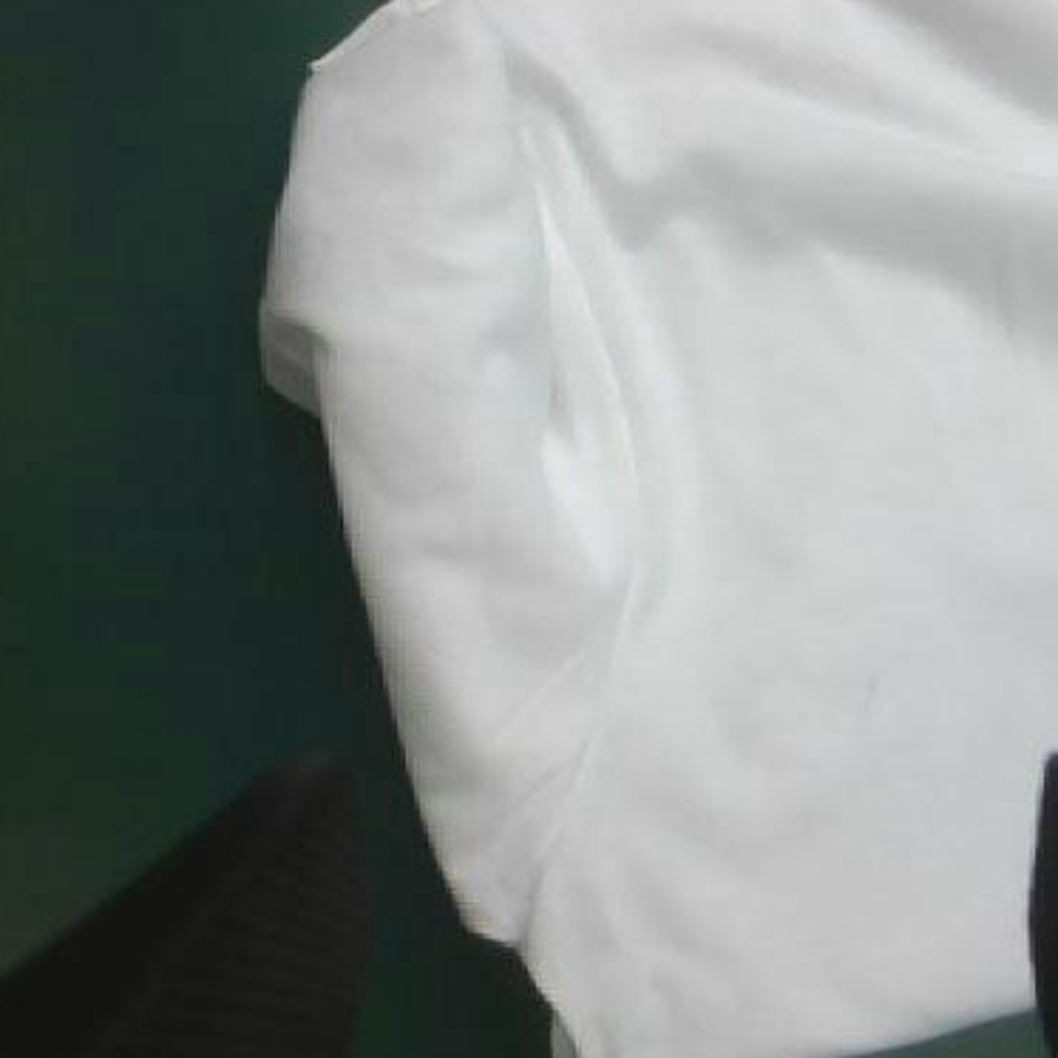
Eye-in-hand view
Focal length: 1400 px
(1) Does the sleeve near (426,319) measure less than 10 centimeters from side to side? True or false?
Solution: True.
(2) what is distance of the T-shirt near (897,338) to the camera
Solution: 35.5 centimeters from the camera.
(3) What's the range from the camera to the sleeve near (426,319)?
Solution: Roughly 31.6 centimeters from the viewpoint.
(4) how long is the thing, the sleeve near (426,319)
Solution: Around 18.5 centimeters, longest side.
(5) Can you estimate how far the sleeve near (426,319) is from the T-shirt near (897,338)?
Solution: approx 11.8 centimeters
